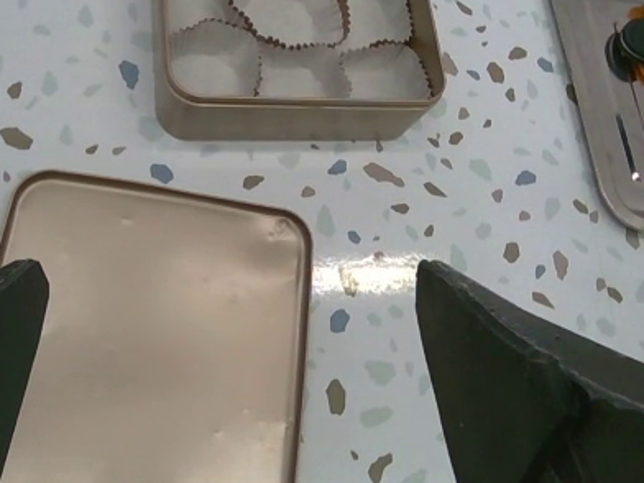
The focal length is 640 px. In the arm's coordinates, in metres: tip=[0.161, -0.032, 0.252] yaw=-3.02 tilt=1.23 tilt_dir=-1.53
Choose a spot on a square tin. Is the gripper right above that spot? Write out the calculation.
Square tin: at (160, 78)
Going straight down, the gripper lands at: (154, 358)
Offset right in the image ~ -0.009 m
Offset up in the image ~ 0.164 m
Image right, in the arm's axes = (cos(yaw), sin(yaw)) = (cos(-3.02), sin(-3.02)) = (-0.993, -0.121)
Image up, in the arm's axes = (-sin(yaw), cos(yaw)) = (0.121, -0.993)
Move = offset right * image right + offset up * image up = -0.009 * (-0.993, -0.121) + 0.164 * (0.121, -0.993) = (0.029, -0.162) m
Target = tip + move = (0.161, -0.032) + (0.029, -0.162) = (0.190, -0.194) m
Distance to move = sqrt(0.029**2 + (-0.162)**2) = 0.165 m
Lined up (within 0.02 m)? 0.165 >= 0.02, so no
